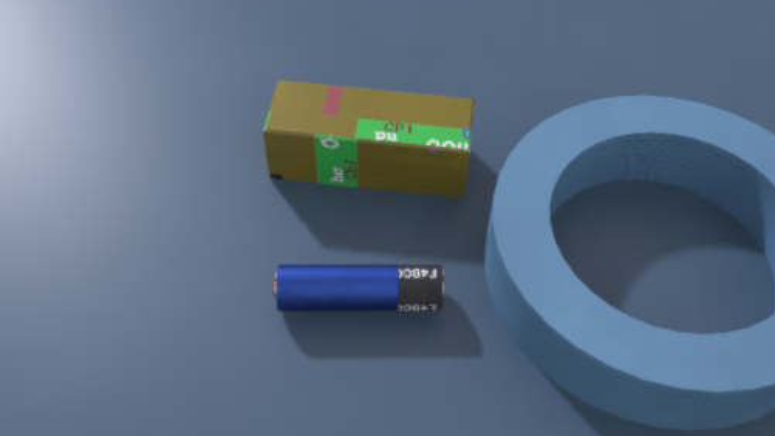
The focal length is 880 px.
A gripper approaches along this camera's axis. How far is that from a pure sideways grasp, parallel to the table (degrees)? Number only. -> 52
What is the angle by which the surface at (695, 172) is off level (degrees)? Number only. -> 90
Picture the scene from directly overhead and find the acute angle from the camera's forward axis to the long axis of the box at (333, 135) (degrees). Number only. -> 84
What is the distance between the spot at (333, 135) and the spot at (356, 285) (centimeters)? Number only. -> 5
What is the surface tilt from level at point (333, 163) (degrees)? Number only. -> 90
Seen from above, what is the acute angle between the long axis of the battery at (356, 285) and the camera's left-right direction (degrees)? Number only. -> 1
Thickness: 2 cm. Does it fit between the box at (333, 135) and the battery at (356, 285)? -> Yes.
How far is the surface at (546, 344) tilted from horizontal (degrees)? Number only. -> 90
